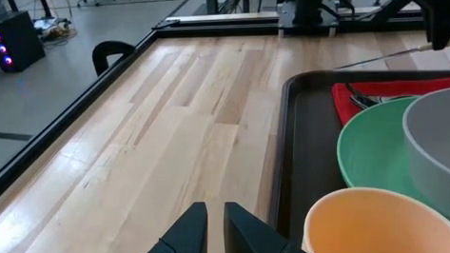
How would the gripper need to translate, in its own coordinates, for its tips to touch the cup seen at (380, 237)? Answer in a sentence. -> To bring the fingertips to the cup seen at (380, 237), the gripper must move 12.5 centimetres right, 6.8 centimetres down and 9.2 centimetres forward.
